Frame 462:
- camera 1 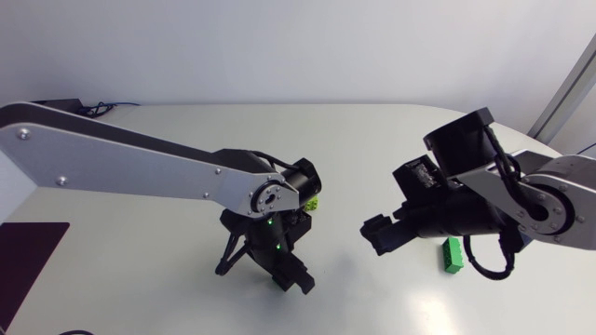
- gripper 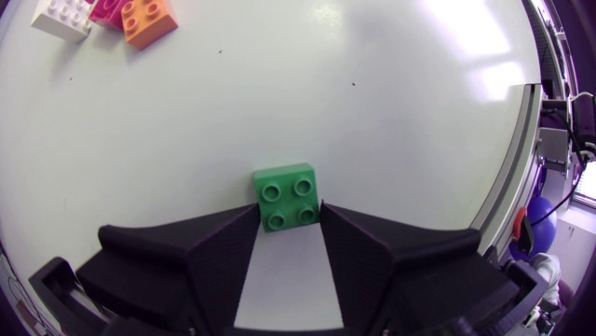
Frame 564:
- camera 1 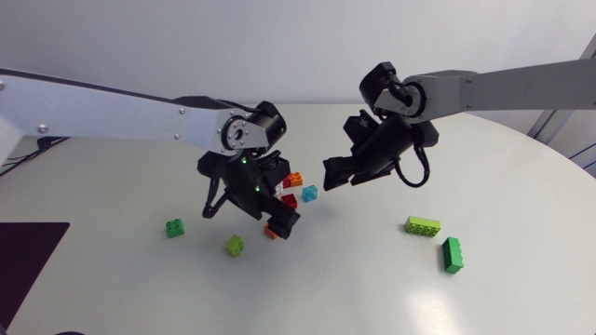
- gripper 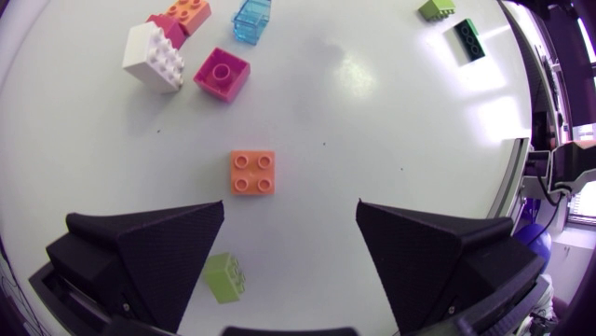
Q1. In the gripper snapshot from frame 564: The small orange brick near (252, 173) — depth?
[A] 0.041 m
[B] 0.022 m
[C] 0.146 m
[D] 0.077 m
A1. C

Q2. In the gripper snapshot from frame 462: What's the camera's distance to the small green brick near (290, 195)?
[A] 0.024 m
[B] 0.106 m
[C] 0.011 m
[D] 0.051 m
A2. B

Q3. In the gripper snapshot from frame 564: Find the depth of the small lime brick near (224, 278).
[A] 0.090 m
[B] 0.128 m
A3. B

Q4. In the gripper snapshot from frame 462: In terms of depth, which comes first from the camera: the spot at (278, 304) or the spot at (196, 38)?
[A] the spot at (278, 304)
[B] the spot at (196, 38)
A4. B

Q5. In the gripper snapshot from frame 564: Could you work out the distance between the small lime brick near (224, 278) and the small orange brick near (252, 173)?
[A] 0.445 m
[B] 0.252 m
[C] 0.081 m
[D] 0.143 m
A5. C

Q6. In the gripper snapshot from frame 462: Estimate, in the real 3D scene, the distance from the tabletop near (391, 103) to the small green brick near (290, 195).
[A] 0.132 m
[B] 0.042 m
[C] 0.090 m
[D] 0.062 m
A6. C

